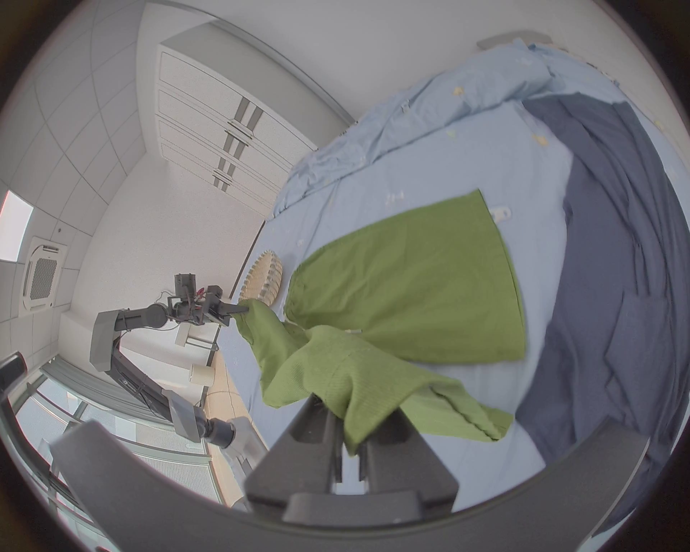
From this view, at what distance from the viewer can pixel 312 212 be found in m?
0.724

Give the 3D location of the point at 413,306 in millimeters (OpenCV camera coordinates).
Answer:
(103, 44, 263)

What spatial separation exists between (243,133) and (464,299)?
175.5cm

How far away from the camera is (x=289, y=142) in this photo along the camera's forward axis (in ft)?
3.851

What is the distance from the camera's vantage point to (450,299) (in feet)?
0.770

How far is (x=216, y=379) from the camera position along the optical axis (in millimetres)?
2629

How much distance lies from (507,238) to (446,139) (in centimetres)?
32.6

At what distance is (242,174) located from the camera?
163.1 cm

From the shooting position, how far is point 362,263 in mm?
374

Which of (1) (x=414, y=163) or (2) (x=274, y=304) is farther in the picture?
(2) (x=274, y=304)

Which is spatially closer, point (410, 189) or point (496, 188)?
point (496, 188)

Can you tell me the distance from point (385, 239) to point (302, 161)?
3.730ft

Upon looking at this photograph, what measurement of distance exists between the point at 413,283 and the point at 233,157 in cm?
197.1

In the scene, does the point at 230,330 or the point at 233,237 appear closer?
the point at 230,330

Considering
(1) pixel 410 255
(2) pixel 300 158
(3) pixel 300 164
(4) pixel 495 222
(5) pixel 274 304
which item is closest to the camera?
(4) pixel 495 222

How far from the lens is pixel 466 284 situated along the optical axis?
22.6 centimetres

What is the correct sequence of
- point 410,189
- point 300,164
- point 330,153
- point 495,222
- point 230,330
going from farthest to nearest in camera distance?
1. point 300,164
2. point 230,330
3. point 330,153
4. point 410,189
5. point 495,222

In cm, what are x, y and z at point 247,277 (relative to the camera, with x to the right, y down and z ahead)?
(-41.9, 0.3, 75.4)

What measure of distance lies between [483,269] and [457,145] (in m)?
0.314

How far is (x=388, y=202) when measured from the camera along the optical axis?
416mm

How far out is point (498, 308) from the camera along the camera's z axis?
0.603ft

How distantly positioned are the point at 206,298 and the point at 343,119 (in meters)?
1.733

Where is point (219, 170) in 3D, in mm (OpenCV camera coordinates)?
(-1356, -1154, 1628)
